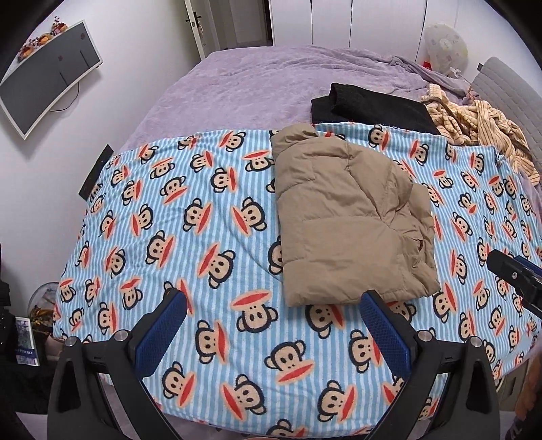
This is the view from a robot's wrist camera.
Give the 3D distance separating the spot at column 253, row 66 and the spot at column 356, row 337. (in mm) 1207
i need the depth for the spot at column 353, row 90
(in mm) 533
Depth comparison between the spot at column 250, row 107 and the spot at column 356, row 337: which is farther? spot at column 250, row 107
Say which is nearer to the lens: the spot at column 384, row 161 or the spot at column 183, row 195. spot at column 384, row 161
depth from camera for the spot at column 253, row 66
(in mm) 843
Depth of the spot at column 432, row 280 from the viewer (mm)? 268
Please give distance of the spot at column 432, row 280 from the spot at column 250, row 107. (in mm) 744
